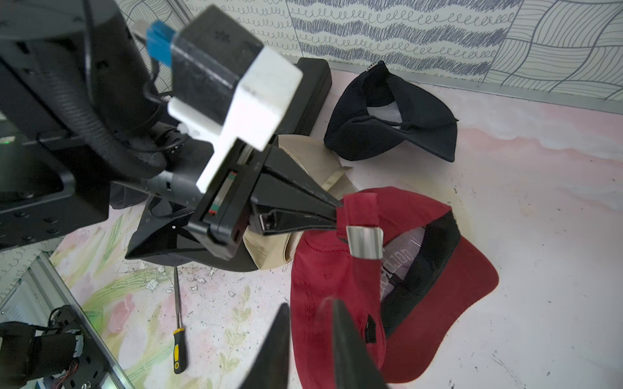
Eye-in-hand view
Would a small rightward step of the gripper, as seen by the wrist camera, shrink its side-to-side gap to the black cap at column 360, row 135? yes
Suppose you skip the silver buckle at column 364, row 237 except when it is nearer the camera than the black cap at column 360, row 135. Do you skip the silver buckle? no
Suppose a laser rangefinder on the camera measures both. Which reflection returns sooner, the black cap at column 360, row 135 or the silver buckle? the silver buckle
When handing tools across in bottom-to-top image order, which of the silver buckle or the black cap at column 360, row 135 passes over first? the silver buckle
